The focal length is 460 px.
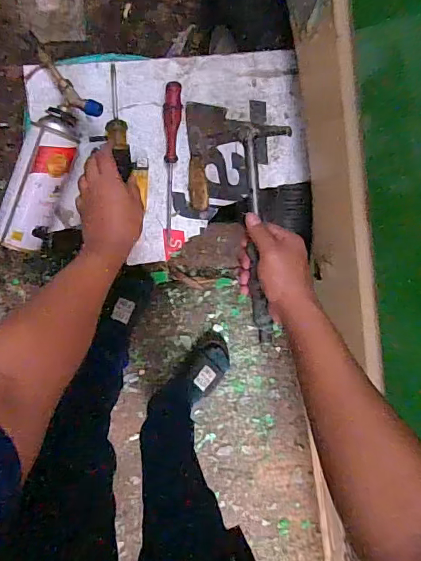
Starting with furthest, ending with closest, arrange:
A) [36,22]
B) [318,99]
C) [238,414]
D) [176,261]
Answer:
[238,414] > [176,261] > [36,22] > [318,99]

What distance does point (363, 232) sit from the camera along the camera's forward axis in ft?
1.679

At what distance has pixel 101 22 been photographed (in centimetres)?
96.4

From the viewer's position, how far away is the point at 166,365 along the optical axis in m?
1.223

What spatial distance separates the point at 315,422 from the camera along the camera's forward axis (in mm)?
440

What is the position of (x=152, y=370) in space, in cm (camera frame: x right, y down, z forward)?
(-15.5, 23.2, 122.6)

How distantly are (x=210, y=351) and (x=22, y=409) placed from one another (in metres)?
0.889

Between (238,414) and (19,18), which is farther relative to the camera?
(238,414)

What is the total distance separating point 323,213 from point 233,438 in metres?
0.900

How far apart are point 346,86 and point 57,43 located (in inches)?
29.68

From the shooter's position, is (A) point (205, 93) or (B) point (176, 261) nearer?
(A) point (205, 93)

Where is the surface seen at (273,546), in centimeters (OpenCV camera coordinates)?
(18.0, 77.6, 145.8)

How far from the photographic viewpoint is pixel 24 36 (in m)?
0.939

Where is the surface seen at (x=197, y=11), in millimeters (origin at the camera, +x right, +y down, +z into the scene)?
(-28, -622, 1004)

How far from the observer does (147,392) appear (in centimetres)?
123.5

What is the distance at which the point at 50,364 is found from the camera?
0.380 metres

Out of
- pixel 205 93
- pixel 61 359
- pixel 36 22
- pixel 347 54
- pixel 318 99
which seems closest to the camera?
pixel 61 359

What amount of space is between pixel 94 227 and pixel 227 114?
258 mm

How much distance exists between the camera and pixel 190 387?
1.224m

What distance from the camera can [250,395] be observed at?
1.310 metres

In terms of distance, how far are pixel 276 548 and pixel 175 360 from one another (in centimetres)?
68.4

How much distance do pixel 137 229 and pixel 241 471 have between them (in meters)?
1.012

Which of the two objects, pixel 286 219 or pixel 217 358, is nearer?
pixel 286 219
